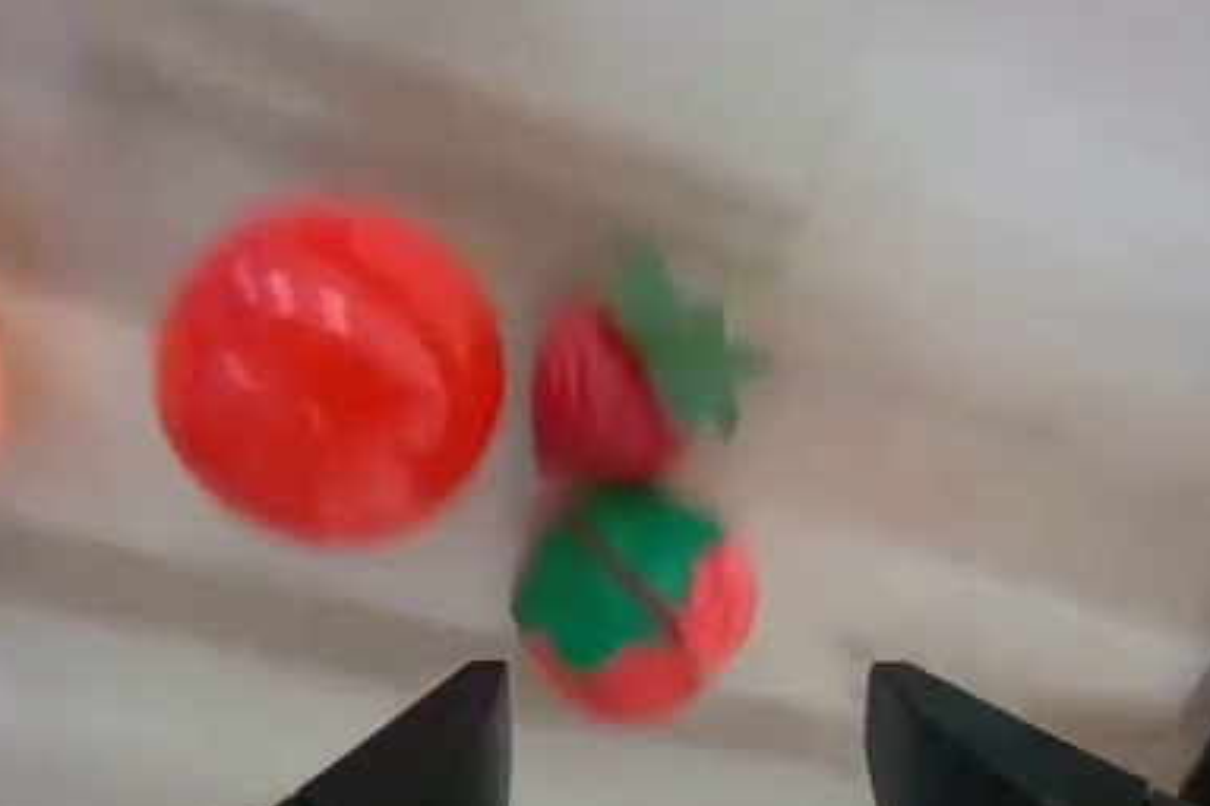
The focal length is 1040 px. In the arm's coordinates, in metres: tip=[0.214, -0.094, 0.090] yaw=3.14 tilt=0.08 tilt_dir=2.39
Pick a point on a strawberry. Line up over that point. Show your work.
Strawberry: at (646, 365)
Where the gripper would land: (654, 468)
Gap right in the image: about -0.001 m
Gap up in the image: about 0.018 m
Image right, in the arm's axes = (cos(yaw), sin(yaw)) = (cos(3.14), sin(3.14)) = (-1.000, 0.002)
Image up, in the arm's axes = (-sin(yaw), cos(yaw)) = (-0.002, -1.000)
Move = gap right * image right + gap up * image up = -0.001 * (-1.000, 0.002) + 0.018 * (-0.002, -1.000) = (0.001, -0.018) m
Target = tip + move = (0.214, -0.094) + (0.001, -0.018) = (0.215, -0.112) m
Distance to move = sqrt(0.001^2 + (-0.018)^2) = 0.018 m
Lined up before the move (within 0.02 m)? 0.018 < 0.02, so yes
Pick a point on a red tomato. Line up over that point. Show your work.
Red tomato: at (330, 349)
Where the gripper would land: (654, 468)
Gap right in the image: about -0.049 m
Gap up in the image: about 0.025 m
Image right, in the arm's axes = (cos(yaw), sin(yaw)) = (cos(3.14), sin(3.14)) = (-1.000, 0.002)
Image up, in the arm's axes = (-sin(yaw), cos(yaw)) = (-0.002, -1.000)
Move = gap right * image right + gap up * image up = -0.049 * (-1.000, 0.002) + 0.025 * (-0.002, -1.000) = (0.049, -0.025) m
Target = tip + move = (0.214, -0.094) + (0.049, -0.025) = (0.263, -0.119) m
Distance to move = sqrt(0.049^2 + (-0.025)^2) = 0.055 m
Lined up before the move (within 0.02 m)? 0.055 >= 0.02, so no
